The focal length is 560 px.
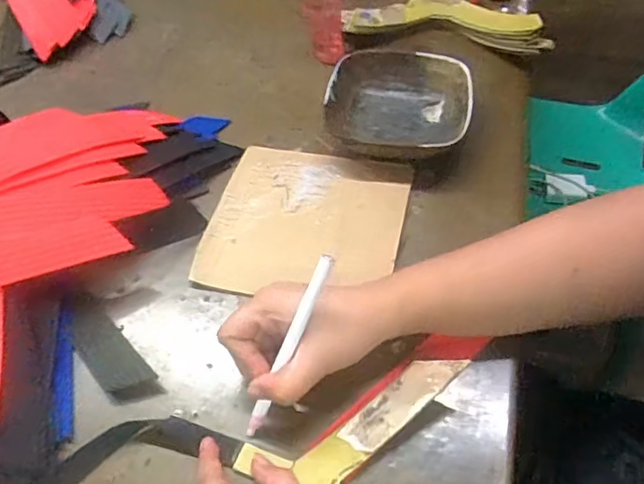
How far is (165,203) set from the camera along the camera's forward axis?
47.4 centimetres

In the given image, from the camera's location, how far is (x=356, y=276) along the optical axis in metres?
0.443

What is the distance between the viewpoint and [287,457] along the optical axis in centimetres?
36.2

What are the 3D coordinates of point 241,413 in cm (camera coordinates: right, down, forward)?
(-5.4, 11.6, 37.9)

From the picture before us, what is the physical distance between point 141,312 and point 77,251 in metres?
0.066

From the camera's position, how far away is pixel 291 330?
0.348 meters

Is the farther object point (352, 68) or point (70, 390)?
point (352, 68)

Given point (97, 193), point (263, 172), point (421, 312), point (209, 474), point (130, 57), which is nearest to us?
point (209, 474)

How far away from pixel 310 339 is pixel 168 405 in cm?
11.9

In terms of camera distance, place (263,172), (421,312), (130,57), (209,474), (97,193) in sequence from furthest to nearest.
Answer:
(130,57)
(263,172)
(97,193)
(421,312)
(209,474)

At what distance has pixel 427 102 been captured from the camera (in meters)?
0.550

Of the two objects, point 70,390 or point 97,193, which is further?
point 97,193

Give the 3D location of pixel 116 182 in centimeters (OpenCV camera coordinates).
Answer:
(-17.0, -4.9, 46.3)

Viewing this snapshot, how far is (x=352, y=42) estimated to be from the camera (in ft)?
2.030

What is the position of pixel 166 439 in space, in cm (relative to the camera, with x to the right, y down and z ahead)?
(-10.3, 13.1, 37.4)

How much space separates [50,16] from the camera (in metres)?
0.637

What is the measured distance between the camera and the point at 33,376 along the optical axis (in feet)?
1.275

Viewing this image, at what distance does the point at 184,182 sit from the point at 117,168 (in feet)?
0.184

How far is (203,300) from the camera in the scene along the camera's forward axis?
17.27 inches

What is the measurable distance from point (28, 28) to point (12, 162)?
0.286m

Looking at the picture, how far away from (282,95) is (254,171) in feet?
0.397

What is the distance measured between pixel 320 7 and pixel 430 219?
0.255 m

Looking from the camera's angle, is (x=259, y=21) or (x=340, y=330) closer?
(x=340, y=330)
